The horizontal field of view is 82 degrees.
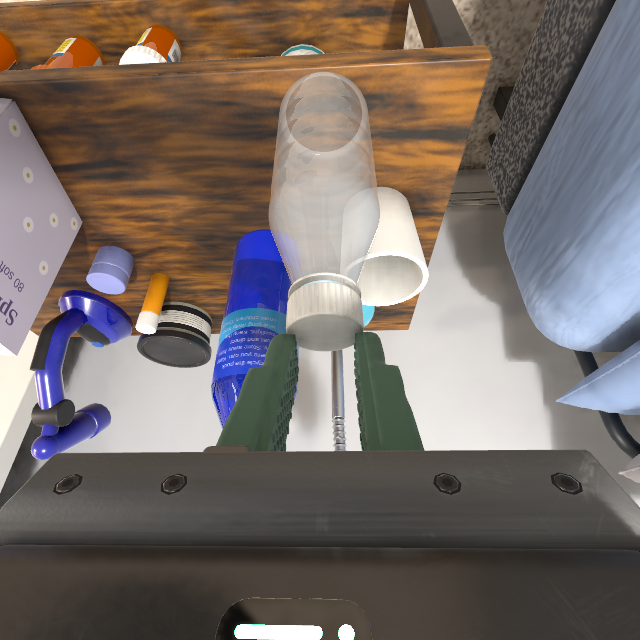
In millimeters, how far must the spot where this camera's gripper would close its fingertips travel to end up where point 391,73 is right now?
184

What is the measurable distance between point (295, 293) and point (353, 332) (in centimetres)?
3.0

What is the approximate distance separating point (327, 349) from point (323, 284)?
0.112 ft

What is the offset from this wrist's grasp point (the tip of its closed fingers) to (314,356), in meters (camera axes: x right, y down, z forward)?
(-0.014, 0.061, 0.590)

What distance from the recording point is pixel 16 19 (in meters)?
0.38

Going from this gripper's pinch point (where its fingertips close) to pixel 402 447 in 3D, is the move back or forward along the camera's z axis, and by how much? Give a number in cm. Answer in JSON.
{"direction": "back", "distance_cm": 7.1}

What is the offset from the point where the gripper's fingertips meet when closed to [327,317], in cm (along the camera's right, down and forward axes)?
(0.0, -1.6, -1.5)

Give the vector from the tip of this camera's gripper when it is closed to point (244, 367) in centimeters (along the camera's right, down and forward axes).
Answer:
(-5.7, 1.9, 9.8)

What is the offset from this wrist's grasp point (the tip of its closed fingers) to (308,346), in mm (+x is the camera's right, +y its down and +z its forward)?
(-8, -2, 6)

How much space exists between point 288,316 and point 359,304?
31 mm

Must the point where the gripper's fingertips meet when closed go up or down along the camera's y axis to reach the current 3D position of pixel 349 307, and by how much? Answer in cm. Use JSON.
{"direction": "up", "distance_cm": 2.0}

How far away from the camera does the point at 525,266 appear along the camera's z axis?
1.859ft

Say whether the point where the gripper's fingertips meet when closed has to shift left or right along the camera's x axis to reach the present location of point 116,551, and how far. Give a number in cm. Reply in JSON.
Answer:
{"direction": "left", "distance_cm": 3.4}

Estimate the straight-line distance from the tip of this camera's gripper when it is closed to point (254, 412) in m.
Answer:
0.06

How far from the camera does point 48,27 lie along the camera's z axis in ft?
1.25

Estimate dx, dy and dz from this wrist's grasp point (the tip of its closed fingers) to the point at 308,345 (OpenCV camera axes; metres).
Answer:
(-0.008, -0.003, 0.005)

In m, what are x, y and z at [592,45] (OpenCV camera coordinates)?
(0.346, -0.349, 0.465)

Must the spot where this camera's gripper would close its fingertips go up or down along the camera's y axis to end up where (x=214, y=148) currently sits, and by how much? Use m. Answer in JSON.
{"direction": "up", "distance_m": 0.141}

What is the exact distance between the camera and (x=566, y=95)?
1.695 feet

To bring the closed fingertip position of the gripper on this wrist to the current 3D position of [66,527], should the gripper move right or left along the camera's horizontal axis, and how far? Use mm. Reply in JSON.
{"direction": "left", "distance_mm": 45}
